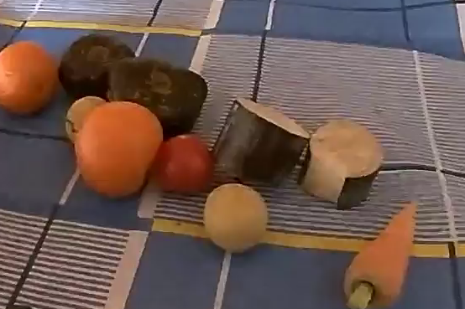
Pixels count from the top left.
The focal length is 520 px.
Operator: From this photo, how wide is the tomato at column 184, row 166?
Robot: Around 2.5 cm across.
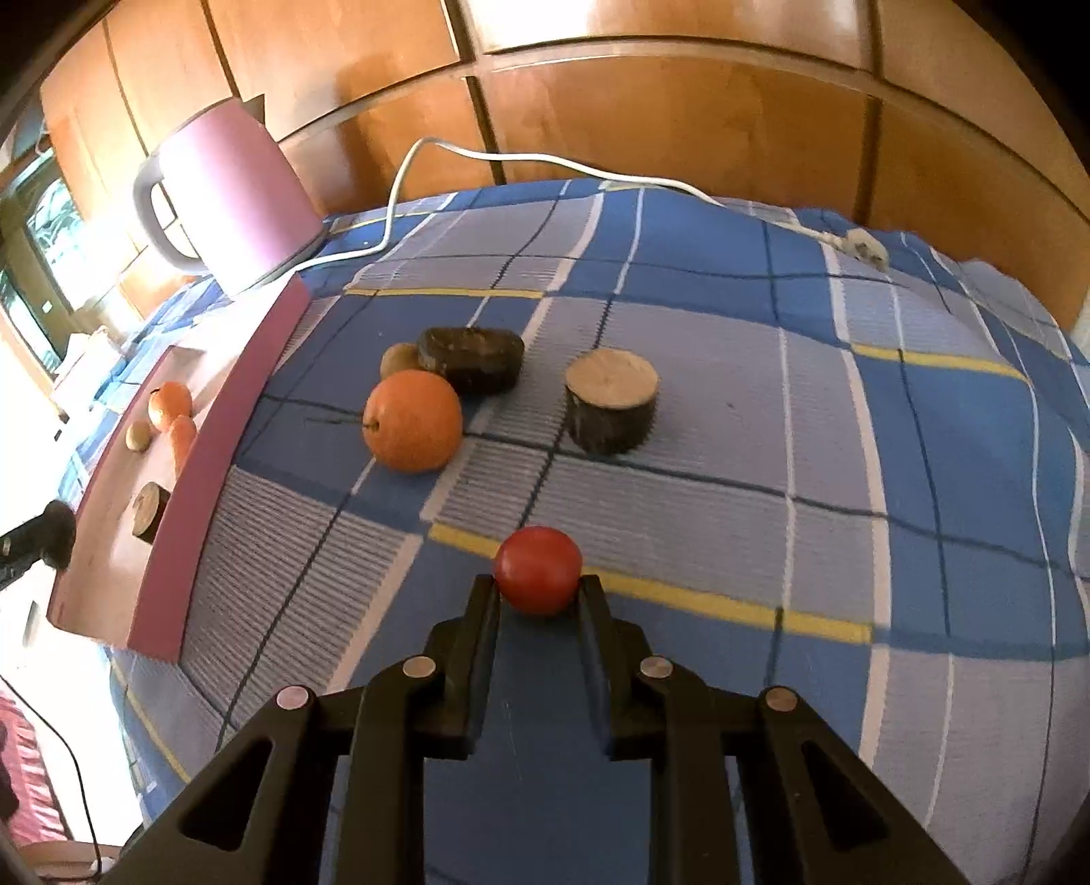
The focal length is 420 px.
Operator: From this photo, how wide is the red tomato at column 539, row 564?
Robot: Around 2.4 cm across.
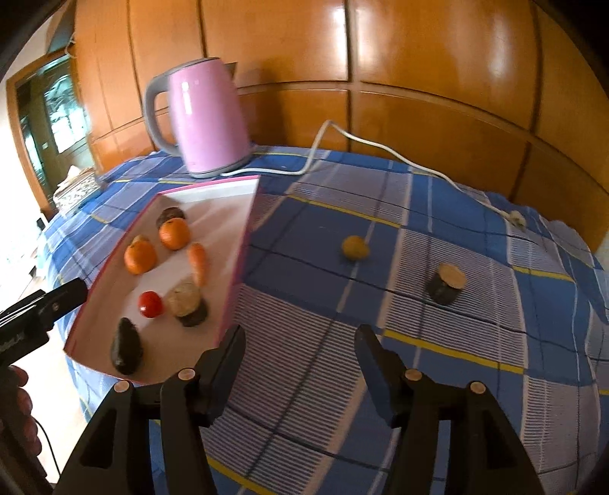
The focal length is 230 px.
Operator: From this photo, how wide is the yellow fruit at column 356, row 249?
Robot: Around 2.8 cm across.
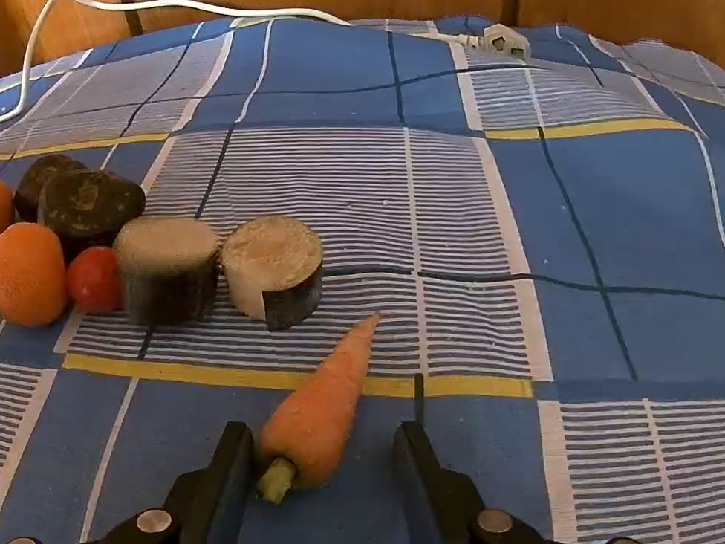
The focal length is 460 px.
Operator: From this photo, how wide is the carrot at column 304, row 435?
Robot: Around 1.7 cm across.
